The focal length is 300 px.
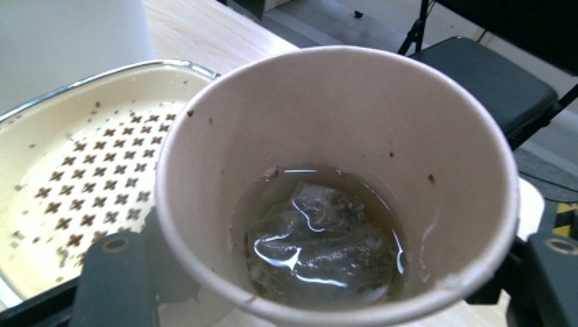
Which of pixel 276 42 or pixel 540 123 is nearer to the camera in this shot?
pixel 276 42

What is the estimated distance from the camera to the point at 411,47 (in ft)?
3.324

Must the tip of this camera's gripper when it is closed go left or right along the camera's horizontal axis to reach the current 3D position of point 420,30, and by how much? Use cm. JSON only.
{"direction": "right", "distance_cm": 39.7}

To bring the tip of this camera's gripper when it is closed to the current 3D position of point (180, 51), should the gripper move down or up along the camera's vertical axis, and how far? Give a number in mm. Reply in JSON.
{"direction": "up", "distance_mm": 168}

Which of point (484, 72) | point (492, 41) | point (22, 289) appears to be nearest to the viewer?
point (22, 289)

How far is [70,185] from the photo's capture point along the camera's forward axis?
16.4 cm

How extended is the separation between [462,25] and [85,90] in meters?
1.453

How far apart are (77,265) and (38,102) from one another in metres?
0.094

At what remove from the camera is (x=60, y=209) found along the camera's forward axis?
15.5cm

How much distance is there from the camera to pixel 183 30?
0.458 m

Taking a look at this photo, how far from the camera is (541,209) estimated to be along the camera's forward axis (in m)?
0.330

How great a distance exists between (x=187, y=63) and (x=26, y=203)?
12.1 cm

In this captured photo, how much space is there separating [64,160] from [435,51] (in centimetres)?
106.6

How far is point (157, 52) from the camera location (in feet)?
1.369

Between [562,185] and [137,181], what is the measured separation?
1676 millimetres

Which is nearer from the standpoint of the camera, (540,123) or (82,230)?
(82,230)

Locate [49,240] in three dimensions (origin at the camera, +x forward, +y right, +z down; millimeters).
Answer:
(145, -117, 38)

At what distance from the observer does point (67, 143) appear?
179mm

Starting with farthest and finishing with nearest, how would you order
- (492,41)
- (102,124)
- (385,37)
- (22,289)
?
(385,37), (492,41), (102,124), (22,289)

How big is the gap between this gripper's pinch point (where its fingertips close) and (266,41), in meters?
0.409

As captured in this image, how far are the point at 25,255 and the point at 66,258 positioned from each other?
0.054 ft

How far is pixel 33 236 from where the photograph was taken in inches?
5.67

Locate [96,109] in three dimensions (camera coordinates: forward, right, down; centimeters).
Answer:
(18.9, -12.3, -3.4)

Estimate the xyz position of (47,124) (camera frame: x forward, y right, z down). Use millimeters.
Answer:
(170, -139, -22)

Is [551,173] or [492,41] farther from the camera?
[551,173]

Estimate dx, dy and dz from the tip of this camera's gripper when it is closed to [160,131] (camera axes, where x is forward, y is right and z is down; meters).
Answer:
(0.084, -0.094, -0.028)

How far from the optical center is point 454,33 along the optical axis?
126.3 cm
